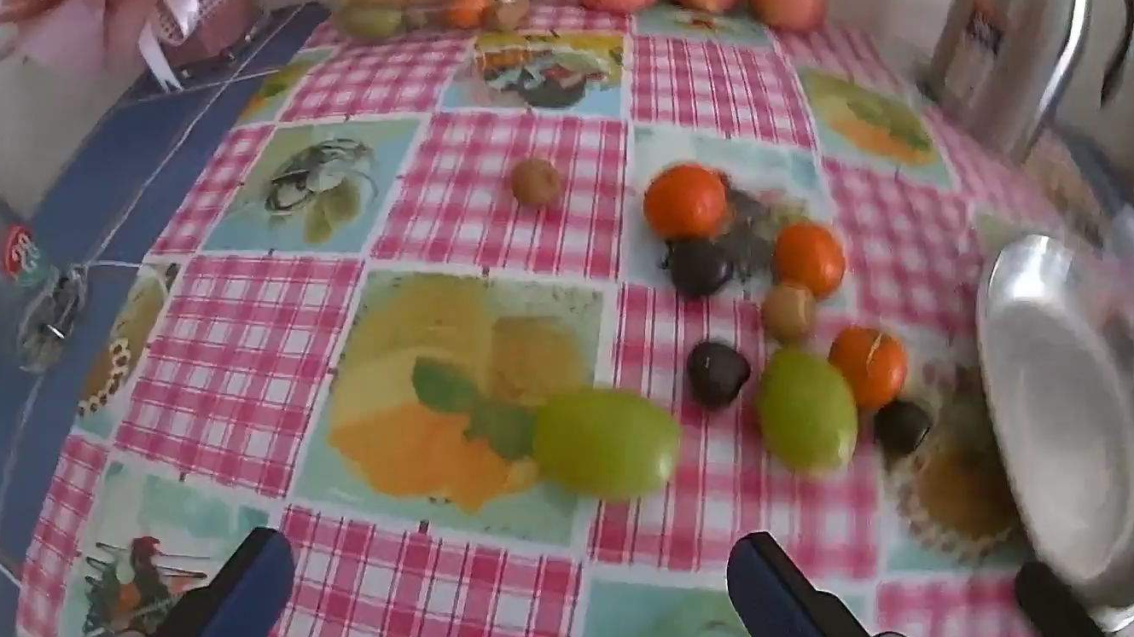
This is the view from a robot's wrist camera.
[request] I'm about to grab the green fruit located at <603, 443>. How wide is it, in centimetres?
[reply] 5.2
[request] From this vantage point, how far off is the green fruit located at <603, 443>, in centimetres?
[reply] 17.5
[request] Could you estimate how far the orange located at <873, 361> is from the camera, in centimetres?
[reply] 18.3
